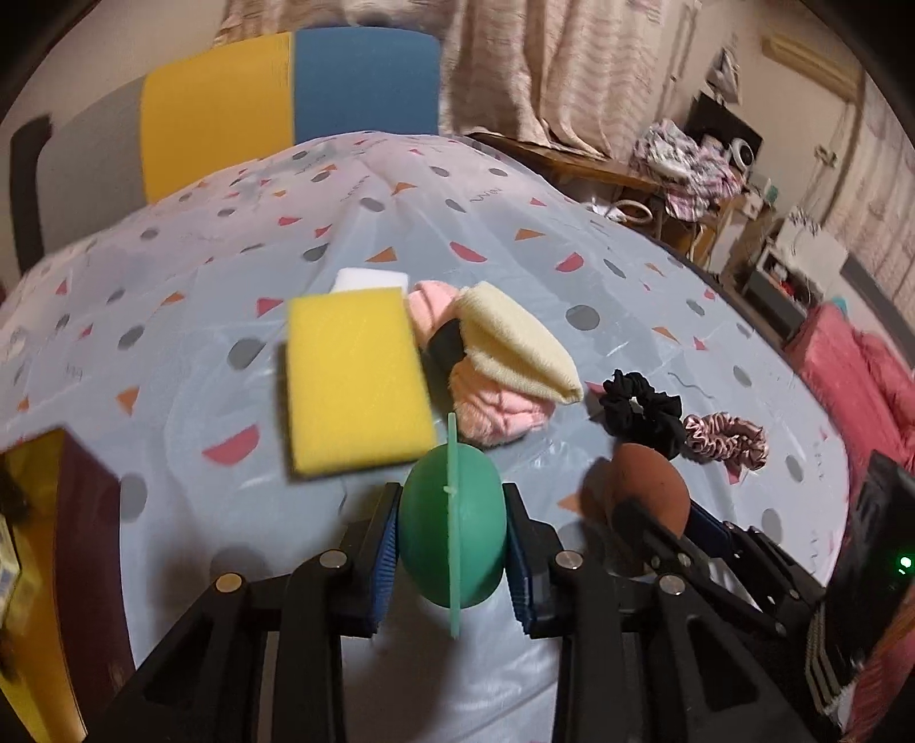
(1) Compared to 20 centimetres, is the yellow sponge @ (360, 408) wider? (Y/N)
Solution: N
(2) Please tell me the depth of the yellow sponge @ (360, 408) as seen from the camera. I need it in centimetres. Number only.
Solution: 16.5
